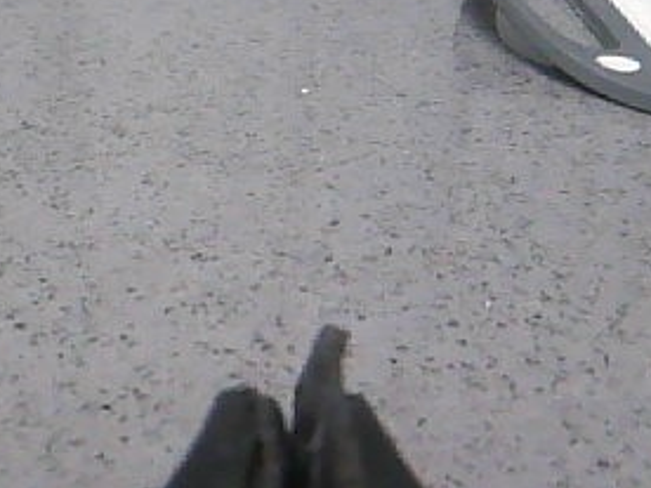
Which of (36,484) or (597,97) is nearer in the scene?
(36,484)

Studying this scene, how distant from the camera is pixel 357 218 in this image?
0.32 meters

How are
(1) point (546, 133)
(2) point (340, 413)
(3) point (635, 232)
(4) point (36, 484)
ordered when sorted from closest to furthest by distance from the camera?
(2) point (340, 413) → (4) point (36, 484) → (3) point (635, 232) → (1) point (546, 133)

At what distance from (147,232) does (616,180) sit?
0.462 ft

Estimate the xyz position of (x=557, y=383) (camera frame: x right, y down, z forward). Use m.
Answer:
(0.051, 0.030, 0.255)

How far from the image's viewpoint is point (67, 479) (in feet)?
0.72

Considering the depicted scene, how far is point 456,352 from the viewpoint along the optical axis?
0.861ft

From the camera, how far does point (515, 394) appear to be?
249mm

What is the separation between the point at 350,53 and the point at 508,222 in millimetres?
138

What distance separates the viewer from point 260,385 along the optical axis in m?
0.25

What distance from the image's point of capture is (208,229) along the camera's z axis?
30.7cm

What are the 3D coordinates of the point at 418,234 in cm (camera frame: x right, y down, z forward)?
(2.5, -0.3, 31.0)

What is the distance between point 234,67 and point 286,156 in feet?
0.26

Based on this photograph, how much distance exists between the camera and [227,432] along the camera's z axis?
0.367ft

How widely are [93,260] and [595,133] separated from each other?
175mm

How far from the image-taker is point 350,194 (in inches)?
12.96

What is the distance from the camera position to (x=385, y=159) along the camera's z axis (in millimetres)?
351

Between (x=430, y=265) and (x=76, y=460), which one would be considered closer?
(x=76, y=460)

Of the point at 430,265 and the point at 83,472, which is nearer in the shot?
the point at 83,472

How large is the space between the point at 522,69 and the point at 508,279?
15.4 centimetres

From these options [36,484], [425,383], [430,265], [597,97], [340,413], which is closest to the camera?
[340,413]

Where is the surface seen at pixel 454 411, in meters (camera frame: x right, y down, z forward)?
(0.027, 0.035, 0.243)

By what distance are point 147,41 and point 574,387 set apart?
241 millimetres
